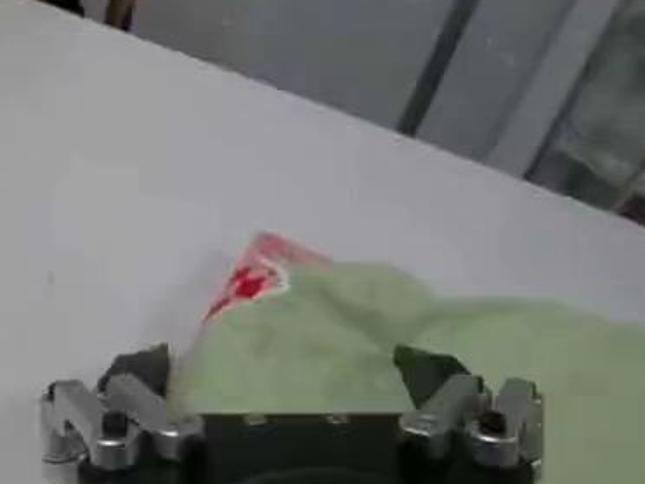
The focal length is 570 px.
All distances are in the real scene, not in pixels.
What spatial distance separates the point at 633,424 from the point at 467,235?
182 millimetres

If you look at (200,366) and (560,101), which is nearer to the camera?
(200,366)

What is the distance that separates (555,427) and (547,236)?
273mm

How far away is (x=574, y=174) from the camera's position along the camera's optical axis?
1.452 m

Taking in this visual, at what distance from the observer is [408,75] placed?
186.5cm

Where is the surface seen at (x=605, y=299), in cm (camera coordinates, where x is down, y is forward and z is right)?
(4.2, 45.7, 20.9)

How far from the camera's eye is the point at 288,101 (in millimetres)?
584

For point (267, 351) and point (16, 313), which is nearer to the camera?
point (16, 313)

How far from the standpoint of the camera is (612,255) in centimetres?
55.2

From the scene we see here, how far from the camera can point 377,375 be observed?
10.21 inches

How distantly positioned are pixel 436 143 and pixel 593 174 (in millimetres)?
659

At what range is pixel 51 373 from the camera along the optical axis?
0.633 feet

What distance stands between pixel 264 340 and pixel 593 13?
174.0cm

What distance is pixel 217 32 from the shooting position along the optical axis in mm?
1786

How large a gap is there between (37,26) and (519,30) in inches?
64.06

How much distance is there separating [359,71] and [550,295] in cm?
155.0

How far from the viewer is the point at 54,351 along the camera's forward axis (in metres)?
0.202

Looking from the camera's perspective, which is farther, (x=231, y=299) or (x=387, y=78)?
(x=387, y=78)

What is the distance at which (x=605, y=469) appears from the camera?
27.3 centimetres

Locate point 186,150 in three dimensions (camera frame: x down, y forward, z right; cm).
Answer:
(-6.5, 39.3, -9.6)

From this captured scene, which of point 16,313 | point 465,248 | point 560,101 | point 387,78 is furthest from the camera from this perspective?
point 387,78

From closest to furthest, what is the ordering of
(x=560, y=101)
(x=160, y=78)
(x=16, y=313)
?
(x=16, y=313)
(x=160, y=78)
(x=560, y=101)

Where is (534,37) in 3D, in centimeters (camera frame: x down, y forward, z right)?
(-62.6, 181.2, 64.0)
